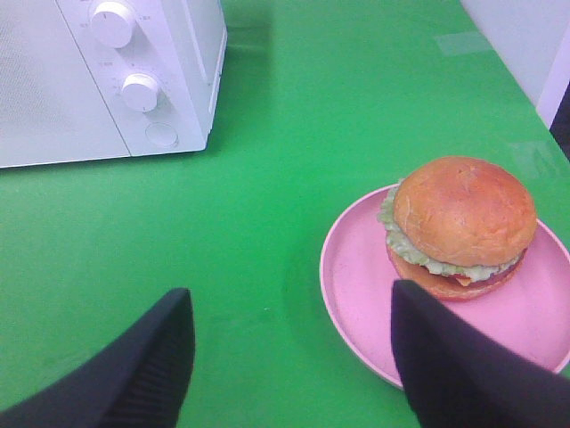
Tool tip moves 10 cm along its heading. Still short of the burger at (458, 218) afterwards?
yes

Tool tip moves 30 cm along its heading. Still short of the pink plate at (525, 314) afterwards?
no

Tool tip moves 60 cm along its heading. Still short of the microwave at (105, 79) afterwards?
no

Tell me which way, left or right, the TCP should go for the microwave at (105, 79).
left

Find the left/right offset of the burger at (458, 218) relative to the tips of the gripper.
right: 13.3 cm

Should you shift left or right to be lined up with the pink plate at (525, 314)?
right

